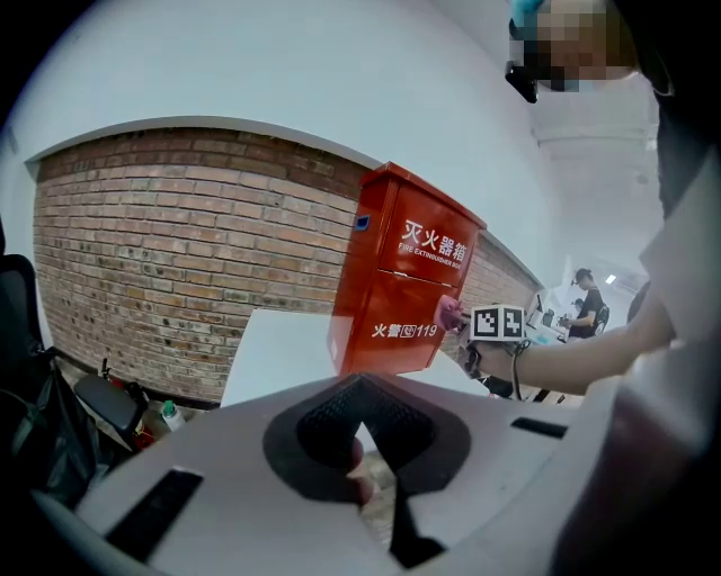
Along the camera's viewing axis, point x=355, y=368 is 42.2 cm out.
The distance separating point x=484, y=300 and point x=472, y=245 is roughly 126.0 cm.
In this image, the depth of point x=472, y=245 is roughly 43.7 cm.
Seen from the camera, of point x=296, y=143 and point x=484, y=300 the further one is point x=484, y=300.
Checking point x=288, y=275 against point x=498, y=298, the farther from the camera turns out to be point x=498, y=298.
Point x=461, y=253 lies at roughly 43.0 cm from the camera.
